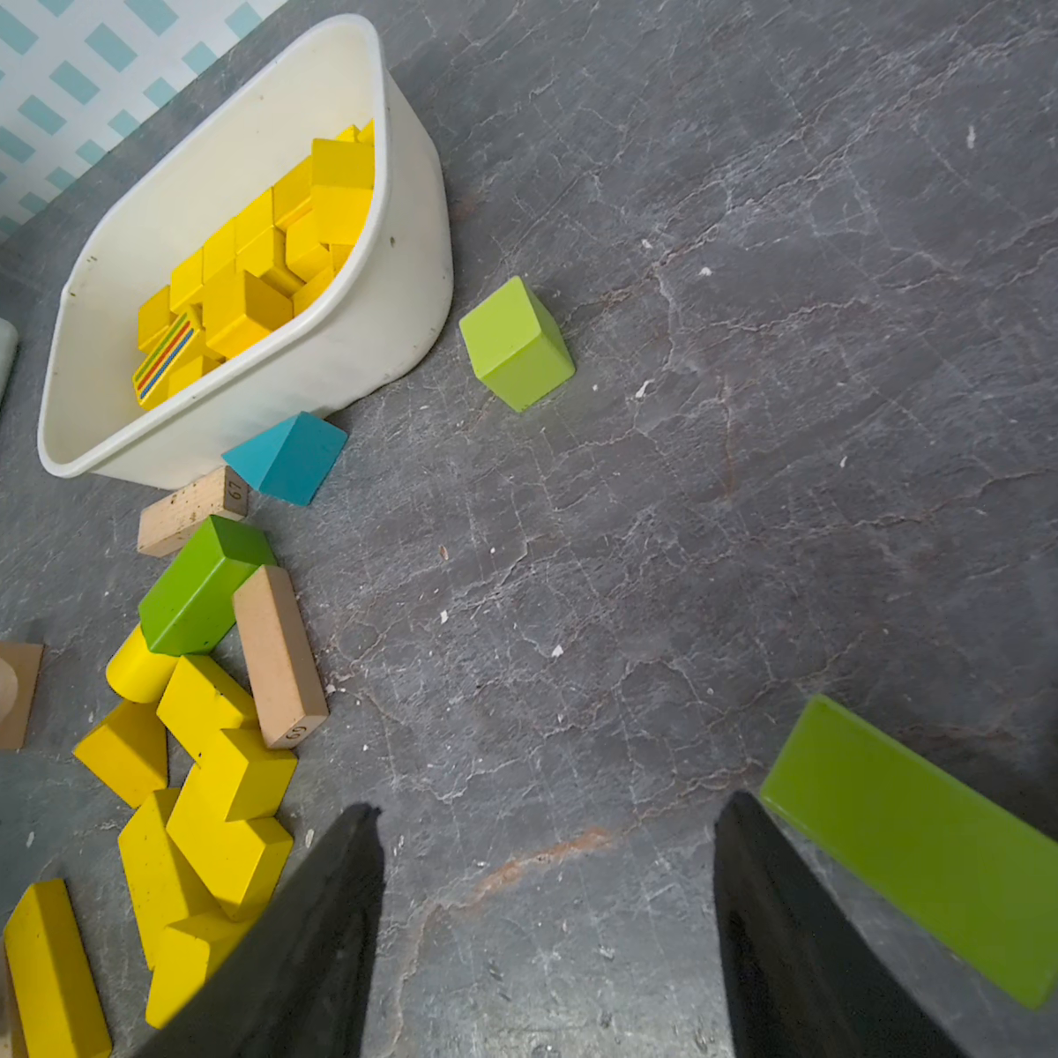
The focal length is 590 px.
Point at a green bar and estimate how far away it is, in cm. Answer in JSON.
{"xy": [187, 614], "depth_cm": 28.0}
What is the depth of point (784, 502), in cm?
18.8
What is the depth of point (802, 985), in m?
0.066
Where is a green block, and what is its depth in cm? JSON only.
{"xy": [980, 879], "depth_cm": 12.1}
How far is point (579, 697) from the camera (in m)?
0.203
